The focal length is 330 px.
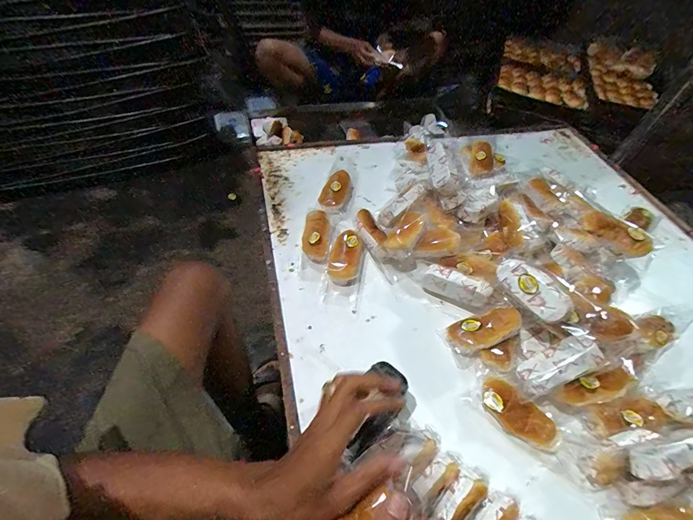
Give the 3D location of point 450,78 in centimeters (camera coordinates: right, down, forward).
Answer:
(51.3, -89.0, 160.3)

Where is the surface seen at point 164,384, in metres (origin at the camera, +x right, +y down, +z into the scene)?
(-0.256, 0.174, 0.458)

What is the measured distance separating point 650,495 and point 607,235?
49.8cm

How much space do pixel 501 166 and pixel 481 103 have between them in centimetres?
83.8

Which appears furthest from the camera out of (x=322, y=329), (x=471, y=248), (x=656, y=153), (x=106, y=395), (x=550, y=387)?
(x=656, y=153)

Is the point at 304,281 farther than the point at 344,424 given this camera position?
Yes

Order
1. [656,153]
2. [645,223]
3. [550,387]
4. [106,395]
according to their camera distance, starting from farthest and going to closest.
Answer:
1. [656,153]
2. [645,223]
3. [550,387]
4. [106,395]

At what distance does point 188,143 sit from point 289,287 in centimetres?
89.0

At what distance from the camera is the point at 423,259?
749 mm

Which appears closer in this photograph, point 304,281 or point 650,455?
point 650,455

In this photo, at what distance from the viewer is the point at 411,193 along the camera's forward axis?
802mm

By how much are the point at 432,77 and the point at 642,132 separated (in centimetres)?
88.0

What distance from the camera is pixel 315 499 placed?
0.931ft

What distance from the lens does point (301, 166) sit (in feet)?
3.22

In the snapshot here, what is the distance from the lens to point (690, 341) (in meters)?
0.71

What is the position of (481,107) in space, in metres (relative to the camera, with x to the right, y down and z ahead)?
(0.681, -0.768, 1.638)

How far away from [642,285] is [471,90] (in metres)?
1.27

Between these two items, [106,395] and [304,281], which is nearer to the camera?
[106,395]

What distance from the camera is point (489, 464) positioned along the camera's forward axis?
56.4 centimetres

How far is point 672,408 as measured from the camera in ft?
1.87

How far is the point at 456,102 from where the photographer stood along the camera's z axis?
1.67 m

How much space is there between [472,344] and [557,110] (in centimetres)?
136.9

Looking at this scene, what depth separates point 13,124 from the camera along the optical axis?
0.29 metres
